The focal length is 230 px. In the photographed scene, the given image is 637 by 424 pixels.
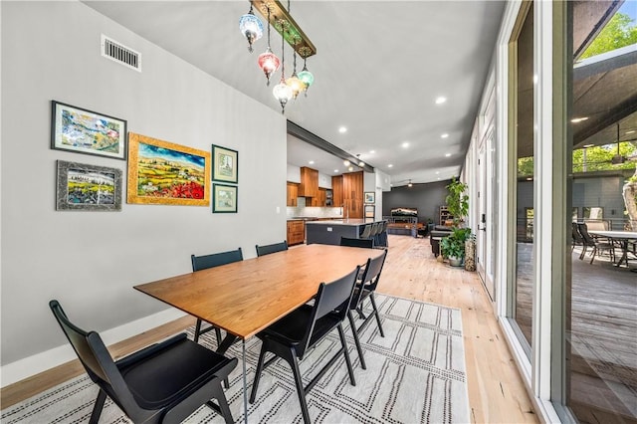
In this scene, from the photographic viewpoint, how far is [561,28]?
1187 millimetres

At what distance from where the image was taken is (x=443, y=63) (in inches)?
100

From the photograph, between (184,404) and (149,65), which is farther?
(149,65)

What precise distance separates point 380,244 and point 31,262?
6180mm

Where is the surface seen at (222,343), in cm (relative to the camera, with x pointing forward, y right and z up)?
(131, -54, -75)

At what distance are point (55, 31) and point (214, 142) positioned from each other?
1384mm

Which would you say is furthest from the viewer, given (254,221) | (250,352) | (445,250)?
(445,250)

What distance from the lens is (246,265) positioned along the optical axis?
5.99 feet

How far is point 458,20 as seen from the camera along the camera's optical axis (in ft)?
6.40

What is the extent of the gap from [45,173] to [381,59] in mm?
3078

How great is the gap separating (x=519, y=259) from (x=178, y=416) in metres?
2.62

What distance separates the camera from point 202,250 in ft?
8.84

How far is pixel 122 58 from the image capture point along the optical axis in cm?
202

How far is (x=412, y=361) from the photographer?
5.58 feet

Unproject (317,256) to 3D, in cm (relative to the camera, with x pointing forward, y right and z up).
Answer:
(220, -1, -42)

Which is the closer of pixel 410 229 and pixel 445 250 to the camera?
pixel 445 250

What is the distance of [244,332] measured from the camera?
2.68 ft

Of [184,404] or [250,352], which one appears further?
[250,352]

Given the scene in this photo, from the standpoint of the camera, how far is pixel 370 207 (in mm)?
8750

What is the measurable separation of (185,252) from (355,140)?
4270 mm

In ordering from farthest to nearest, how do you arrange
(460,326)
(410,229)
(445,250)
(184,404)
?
1. (410,229)
2. (445,250)
3. (460,326)
4. (184,404)

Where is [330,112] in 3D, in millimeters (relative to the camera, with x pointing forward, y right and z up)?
(3854, 208, 1657)

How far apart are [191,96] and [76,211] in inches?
61.7
